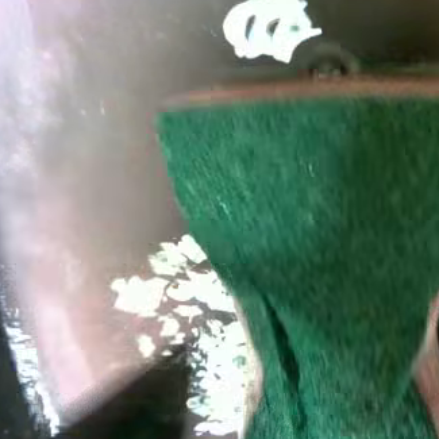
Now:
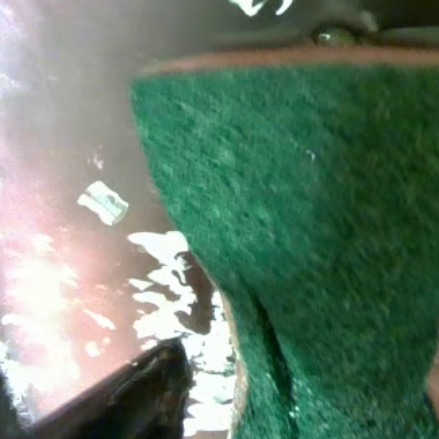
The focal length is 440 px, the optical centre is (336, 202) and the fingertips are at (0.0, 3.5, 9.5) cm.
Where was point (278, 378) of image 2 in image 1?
[288, 369]
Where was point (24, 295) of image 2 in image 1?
[48, 307]
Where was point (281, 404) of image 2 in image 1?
[291, 392]
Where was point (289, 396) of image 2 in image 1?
[297, 385]
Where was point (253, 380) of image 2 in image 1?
[266, 371]
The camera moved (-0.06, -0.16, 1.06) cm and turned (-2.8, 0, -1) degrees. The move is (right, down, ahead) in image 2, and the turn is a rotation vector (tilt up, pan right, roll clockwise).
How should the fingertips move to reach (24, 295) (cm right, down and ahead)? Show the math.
Match in image 1: (48, 307)
Lens distortion: small
Without the rotation = (48, 307) rotated by (2.8, 0, 1) degrees = (49, 280)
Parallax in x = 49 − 24 = 25 px
Pixels from centre = 49 − 336 = -287 px
Depth = (focal length × move right − pixels from centre × move ahead) ÷ parallax = (440 × (-0.06) − (-287) × 1.06) ÷ 25 = (-26.4 − (-304.22)) ÷ 25 = 277.82 ÷ 25 = 11.1 cm
Right of the camera = (x − centre x) × depth ÷ focal length = (24 − 336) × 11.1 ÷ 440 = -7.9 cm
Down from the camera = (y − centre y) × depth ÷ focal length = (295 − 202) × 11.1 ÷ 440 = 2.3 cm
From the fingertips = (right, down, depth) − fingertips = (-7.9, 2.3, 11.1) − (0.0, 3.5, 9.5) = (-7.9, -1.2, 1.6) cm
Between the fingers? no
